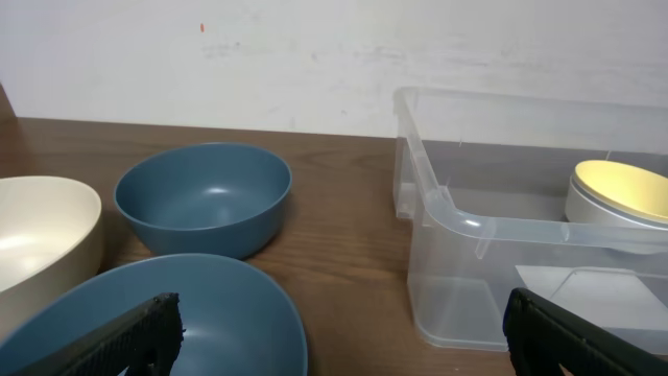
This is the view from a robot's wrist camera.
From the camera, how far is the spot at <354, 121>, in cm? Depth: 59.2 centimeters.
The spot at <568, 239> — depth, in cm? The depth is 18.7 centimeters.
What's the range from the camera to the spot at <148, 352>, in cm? About 8.4 centimeters from the camera.
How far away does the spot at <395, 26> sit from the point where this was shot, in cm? Its depth is about 51.1 centimeters.
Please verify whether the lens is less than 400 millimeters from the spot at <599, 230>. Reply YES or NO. YES
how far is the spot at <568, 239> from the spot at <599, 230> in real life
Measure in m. About 0.020 meters, straight-line.
